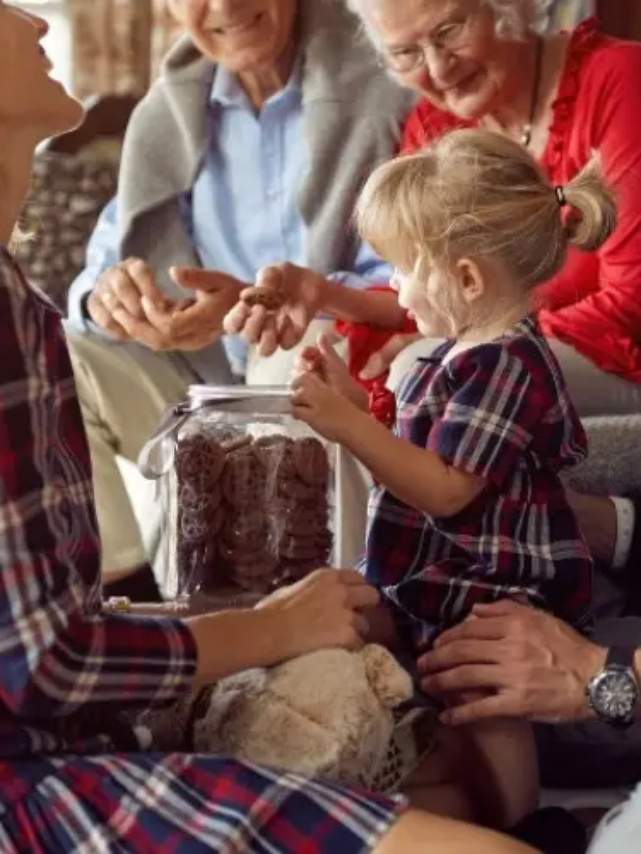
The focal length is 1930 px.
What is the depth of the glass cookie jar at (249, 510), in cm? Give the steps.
Opposite edges: (237, 385), (237, 605)
Real span: about 21.6 cm
Apparent span = 605 - 385 = 220 px
Depth = focal length * real span / apparent span = 1930 * 21.6 / 220 = 189.5 cm
